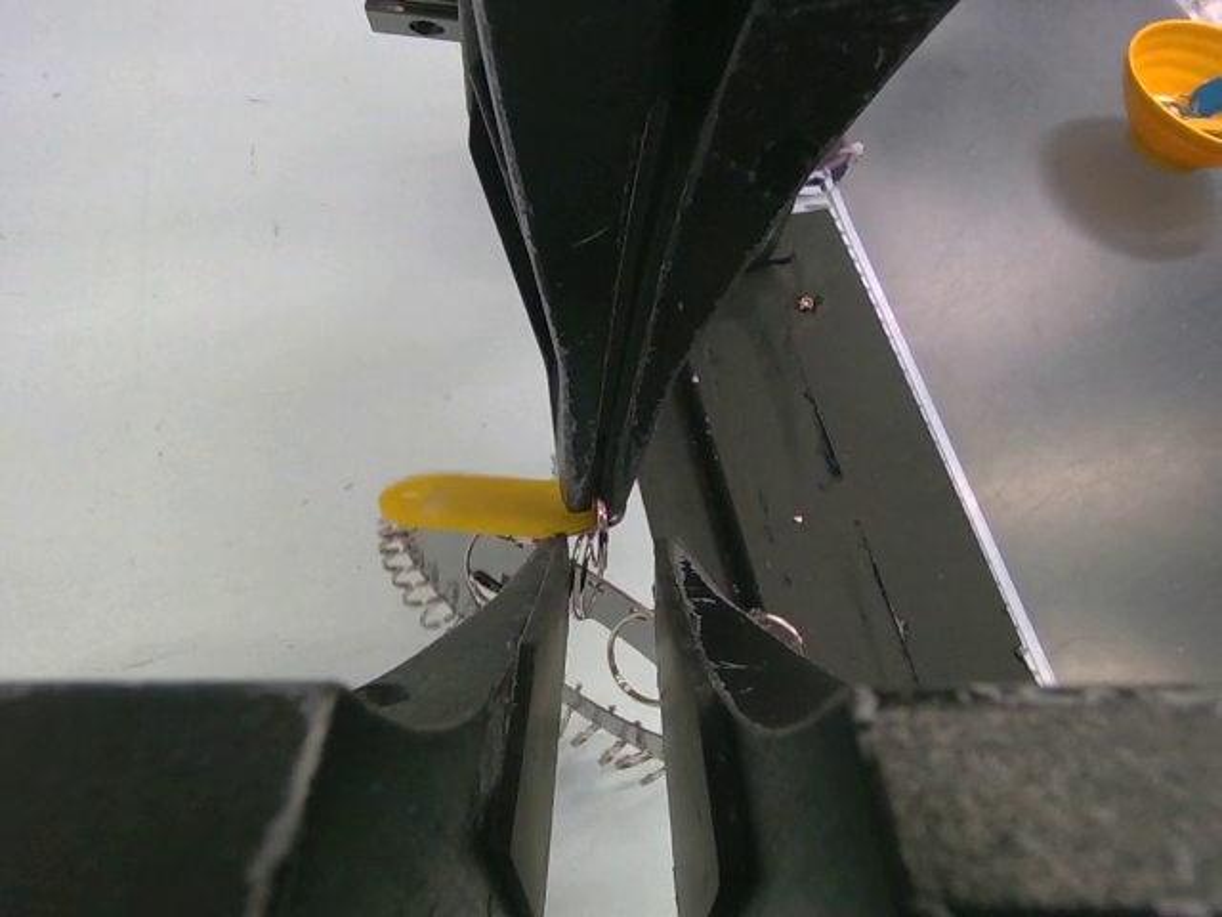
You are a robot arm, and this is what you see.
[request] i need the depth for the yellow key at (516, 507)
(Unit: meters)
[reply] Around 0.169 meters.
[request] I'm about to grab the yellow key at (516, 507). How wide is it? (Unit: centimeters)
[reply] Looks like 1.4 centimeters.
